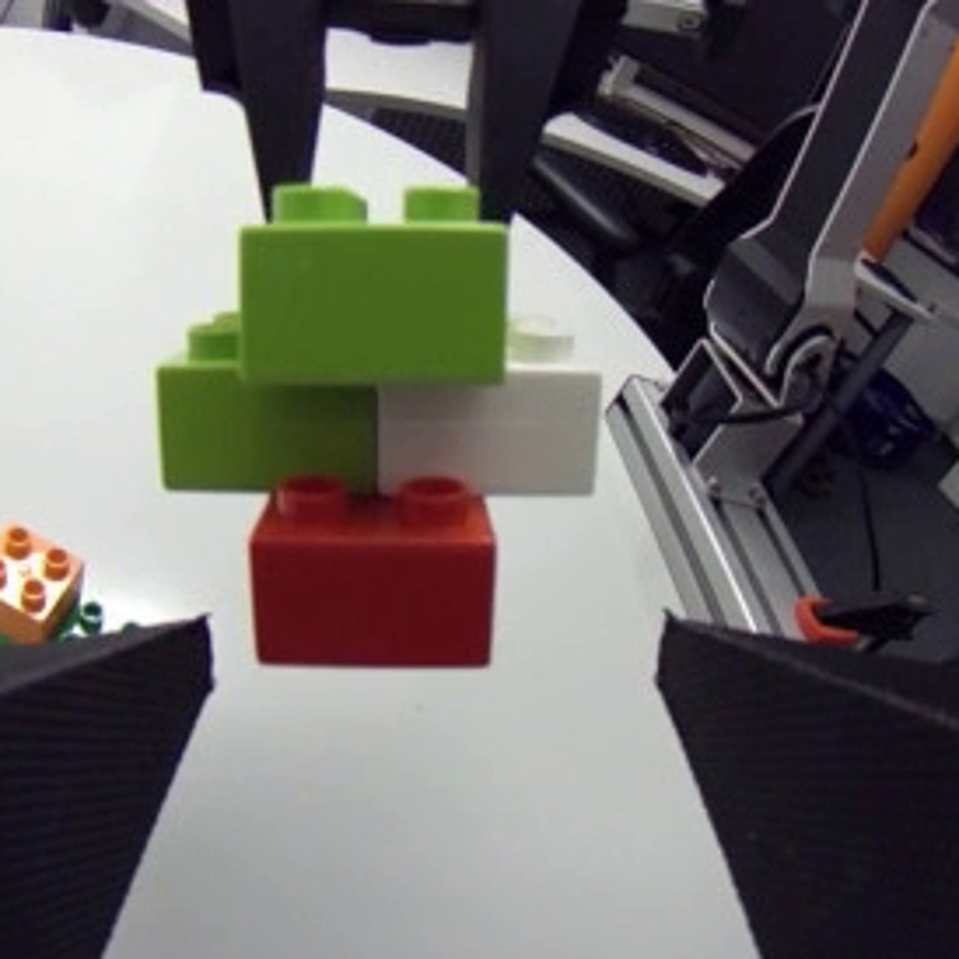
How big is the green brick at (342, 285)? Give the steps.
Actual size ~ 3.2 cm
Edge pixels: (239, 285), (505, 285)
Size in the image = 505 - 239 = 266 px
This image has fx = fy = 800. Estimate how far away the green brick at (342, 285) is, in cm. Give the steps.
Distance from the camera = focal length * actual size / size in the image = 800 * 3.2 / 266 = 9.6 cm
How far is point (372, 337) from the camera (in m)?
0.097
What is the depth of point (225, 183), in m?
0.603
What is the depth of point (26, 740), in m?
0.065
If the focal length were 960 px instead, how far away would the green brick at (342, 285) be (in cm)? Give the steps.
Distance from the camera = focal length * actual size / size in the image = 960 * 3.2 / 266 = 11.5 cm
